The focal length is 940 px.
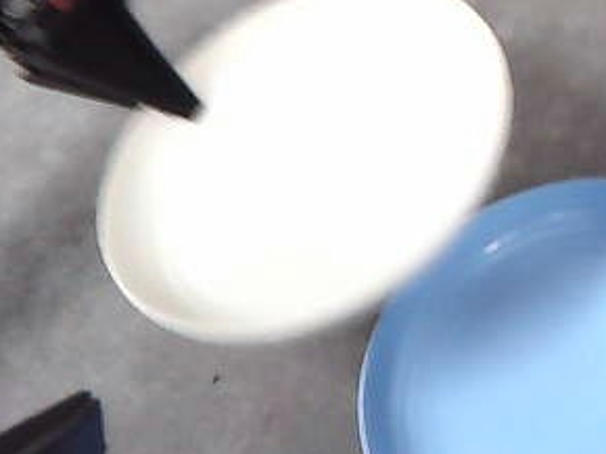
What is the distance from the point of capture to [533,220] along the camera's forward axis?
456 mm

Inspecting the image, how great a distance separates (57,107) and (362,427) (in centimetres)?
38.5

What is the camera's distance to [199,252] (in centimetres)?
44.4

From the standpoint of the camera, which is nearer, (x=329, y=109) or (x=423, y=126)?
(x=423, y=126)

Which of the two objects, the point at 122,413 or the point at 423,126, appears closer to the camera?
the point at 423,126

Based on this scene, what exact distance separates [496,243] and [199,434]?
176 mm

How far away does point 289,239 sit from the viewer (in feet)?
1.418

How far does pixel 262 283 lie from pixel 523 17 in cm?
25.8

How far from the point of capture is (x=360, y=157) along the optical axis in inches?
17.18

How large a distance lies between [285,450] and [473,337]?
0.105 meters

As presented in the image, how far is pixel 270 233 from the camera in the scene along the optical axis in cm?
43.8

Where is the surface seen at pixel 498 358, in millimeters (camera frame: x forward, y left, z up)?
(432, -90, -62)

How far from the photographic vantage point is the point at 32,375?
1.845 ft

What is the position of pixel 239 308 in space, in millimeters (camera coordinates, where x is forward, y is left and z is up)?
(415, 27, -35)

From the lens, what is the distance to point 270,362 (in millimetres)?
495

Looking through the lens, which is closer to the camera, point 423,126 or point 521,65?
point 423,126

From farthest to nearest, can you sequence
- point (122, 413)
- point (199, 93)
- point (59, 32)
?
point (122, 413), point (199, 93), point (59, 32)

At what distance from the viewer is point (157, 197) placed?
0.461 metres

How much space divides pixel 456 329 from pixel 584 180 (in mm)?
96

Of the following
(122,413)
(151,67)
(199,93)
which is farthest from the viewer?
(122,413)

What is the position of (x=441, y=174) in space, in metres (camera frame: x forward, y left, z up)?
(0.399, -0.059, 0.022)

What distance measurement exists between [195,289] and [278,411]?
0.086 m

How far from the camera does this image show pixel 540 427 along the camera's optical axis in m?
0.406
